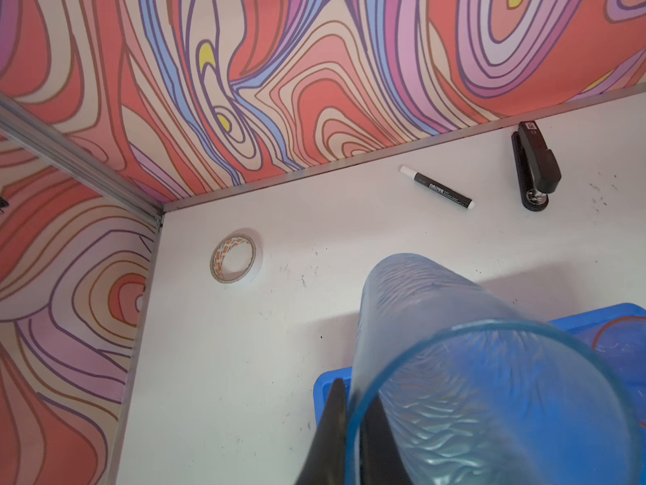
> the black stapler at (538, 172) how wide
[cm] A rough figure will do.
7 centimetres
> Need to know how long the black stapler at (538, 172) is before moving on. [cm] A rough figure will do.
14 centimetres
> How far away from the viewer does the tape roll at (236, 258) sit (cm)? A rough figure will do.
52 centimetres
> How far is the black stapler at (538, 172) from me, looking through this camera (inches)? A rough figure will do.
16 inches
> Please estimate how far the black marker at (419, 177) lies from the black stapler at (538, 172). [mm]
180 millimetres
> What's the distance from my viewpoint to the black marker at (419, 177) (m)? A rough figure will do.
0.50 metres
